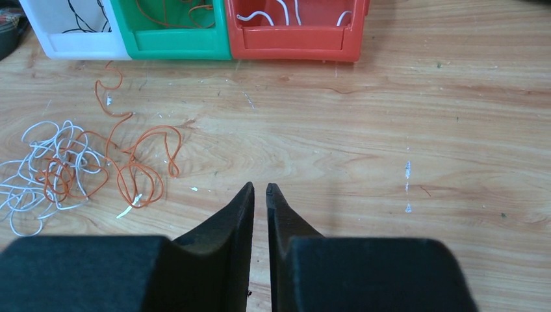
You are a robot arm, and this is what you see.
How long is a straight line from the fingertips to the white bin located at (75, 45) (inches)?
12.3
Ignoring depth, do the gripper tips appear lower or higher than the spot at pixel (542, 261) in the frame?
higher
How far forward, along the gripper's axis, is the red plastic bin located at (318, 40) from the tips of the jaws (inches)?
6.0
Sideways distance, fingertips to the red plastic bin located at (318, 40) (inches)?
right by 1.8
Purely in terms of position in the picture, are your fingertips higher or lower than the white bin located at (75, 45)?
lower
